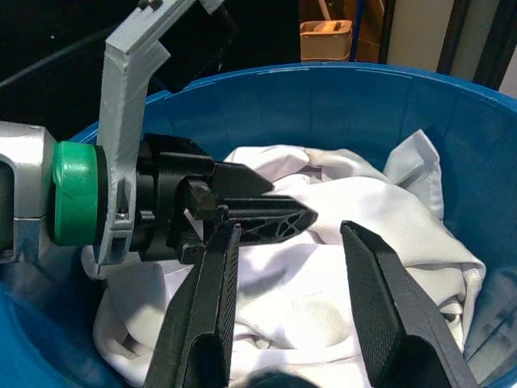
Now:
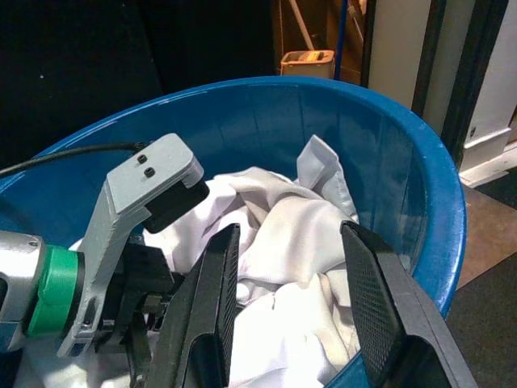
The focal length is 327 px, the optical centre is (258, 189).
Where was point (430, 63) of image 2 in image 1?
[456, 34]
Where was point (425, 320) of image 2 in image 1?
on the gripper
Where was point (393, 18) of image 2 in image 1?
out of view
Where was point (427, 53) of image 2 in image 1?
[454, 23]
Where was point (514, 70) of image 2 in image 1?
out of view
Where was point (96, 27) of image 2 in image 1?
out of view
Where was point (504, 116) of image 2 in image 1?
out of view
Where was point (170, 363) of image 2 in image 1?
on the gripper
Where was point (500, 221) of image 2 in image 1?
out of view
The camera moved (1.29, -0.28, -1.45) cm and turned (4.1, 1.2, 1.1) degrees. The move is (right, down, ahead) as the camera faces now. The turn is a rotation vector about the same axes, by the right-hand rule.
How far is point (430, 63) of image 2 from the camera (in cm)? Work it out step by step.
In image 1: (456, 34)
Lens distortion: small
Corrected for the turn = (456, 34) rotated by (-4.1, -1.2, -1.1) degrees = (438, 60)
Parallax in x = 438 − 430 = 8 px, too small to triangulate
Depth by eye ≈ 81.5 cm
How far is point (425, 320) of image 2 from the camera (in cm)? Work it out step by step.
In image 1: it moves with the camera, so can't triangulate
Depth by eye ≈ 6.8 cm
